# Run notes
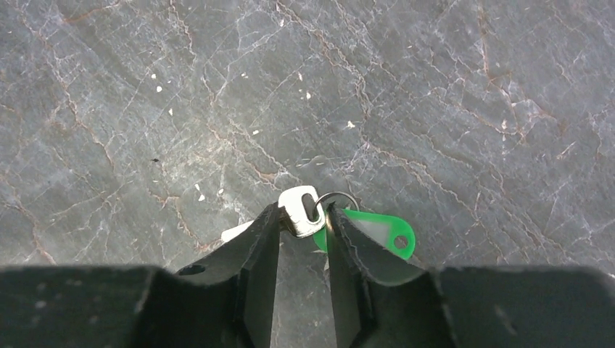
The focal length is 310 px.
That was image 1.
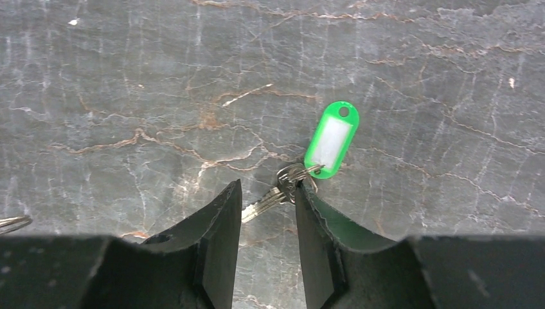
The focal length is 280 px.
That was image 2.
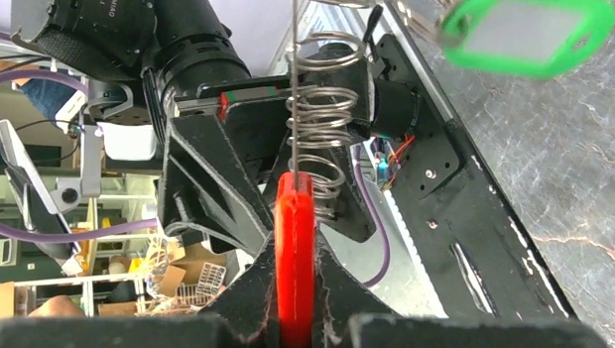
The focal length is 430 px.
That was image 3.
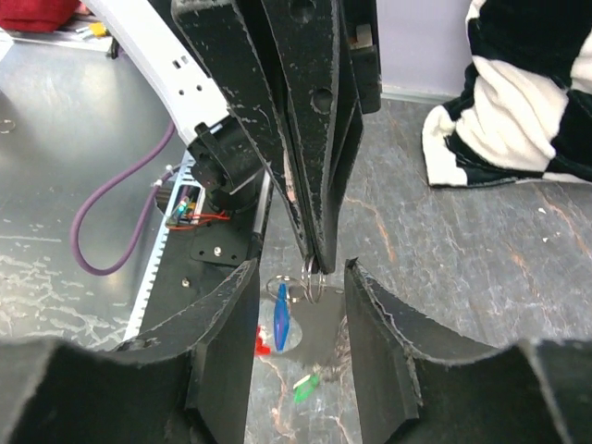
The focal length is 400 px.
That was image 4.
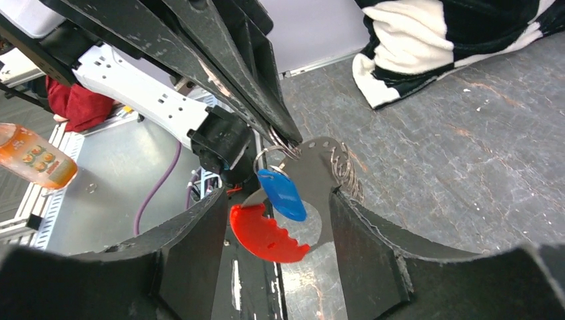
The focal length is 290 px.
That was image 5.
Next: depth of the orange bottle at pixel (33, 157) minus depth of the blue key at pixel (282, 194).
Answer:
around 0.415 m
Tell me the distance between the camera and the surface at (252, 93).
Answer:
around 0.139 m
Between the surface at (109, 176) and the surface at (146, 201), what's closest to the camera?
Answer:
the surface at (146, 201)
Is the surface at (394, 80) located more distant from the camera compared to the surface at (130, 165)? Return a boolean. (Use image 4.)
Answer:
true
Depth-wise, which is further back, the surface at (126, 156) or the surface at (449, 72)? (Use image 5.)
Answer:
the surface at (126, 156)
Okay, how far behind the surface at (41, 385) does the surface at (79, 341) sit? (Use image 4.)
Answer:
around 0.408 m
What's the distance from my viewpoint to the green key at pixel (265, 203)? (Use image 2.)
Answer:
around 0.175 m
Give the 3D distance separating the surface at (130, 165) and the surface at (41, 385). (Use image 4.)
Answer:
around 0.573 m
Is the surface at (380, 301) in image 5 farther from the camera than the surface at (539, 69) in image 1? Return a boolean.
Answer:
false
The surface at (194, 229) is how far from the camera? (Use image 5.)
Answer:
around 0.091 m
